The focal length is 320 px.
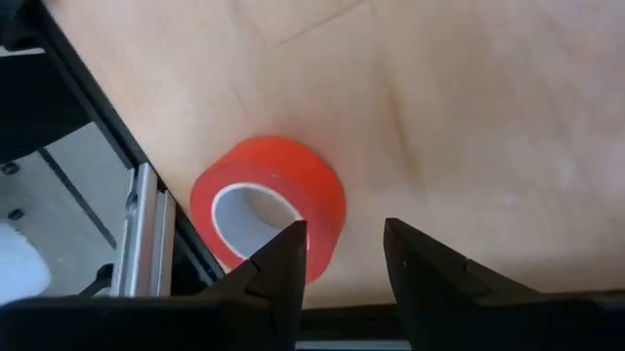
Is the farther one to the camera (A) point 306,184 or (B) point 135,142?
(B) point 135,142

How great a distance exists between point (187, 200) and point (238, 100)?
6.8cm

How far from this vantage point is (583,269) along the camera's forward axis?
11.4cm

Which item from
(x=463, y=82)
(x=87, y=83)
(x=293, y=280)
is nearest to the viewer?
(x=293, y=280)

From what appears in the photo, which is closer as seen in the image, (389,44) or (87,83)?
(389,44)

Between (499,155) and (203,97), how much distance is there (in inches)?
4.48

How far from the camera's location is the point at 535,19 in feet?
0.278

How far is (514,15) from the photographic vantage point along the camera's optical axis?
86 millimetres

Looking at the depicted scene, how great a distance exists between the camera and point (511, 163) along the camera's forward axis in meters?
0.105

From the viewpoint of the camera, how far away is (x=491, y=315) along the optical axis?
0.052m

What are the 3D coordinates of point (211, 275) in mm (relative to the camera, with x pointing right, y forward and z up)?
(-62, 190, -59)

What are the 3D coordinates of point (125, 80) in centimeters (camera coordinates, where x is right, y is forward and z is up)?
(-8.4, 14.0, 4.3)

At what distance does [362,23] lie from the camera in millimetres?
99

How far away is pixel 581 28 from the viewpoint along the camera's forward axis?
0.083 metres

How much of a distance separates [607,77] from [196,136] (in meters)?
0.145

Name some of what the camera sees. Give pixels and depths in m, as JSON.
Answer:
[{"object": "red tape roll", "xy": [269, 207], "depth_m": 0.148}, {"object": "black frame rail", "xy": [99, 105], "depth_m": 0.152}]

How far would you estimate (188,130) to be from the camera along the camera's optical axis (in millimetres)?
142

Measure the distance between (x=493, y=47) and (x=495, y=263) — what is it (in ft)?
0.270
